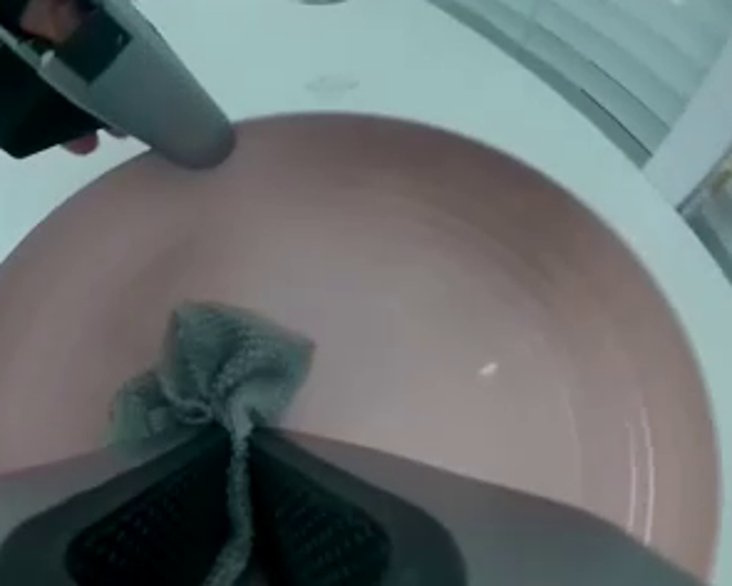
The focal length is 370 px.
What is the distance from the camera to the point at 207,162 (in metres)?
0.128

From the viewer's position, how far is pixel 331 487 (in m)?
0.079

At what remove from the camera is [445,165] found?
0.148m

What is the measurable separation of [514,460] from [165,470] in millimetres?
109

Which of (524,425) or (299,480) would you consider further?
(524,425)

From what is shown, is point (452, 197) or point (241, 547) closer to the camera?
point (241, 547)

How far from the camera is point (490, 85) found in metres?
0.234

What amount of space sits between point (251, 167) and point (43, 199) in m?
0.126

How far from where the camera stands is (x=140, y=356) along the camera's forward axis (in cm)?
12.2

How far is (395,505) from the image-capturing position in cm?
7.4

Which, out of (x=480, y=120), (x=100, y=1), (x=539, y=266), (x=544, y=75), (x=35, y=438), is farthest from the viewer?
(x=544, y=75)

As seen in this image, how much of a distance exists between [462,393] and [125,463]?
0.107 m

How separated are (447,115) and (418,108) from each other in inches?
0.71

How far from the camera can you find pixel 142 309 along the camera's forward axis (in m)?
0.126

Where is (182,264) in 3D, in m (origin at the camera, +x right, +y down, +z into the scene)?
(-0.071, -0.010, 0.134)

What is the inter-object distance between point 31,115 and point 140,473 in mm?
133

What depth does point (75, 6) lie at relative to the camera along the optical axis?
0.197ft

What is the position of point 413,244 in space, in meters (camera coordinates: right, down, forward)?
(0.019, -0.019, 0.153)

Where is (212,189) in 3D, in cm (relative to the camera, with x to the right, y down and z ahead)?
(-5.9, -4.0, 13.5)

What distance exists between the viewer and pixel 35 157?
0.157 m

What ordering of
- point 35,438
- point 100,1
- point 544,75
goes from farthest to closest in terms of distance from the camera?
point 544,75 > point 35,438 > point 100,1

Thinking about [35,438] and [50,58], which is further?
[35,438]

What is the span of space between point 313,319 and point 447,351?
5.0cm
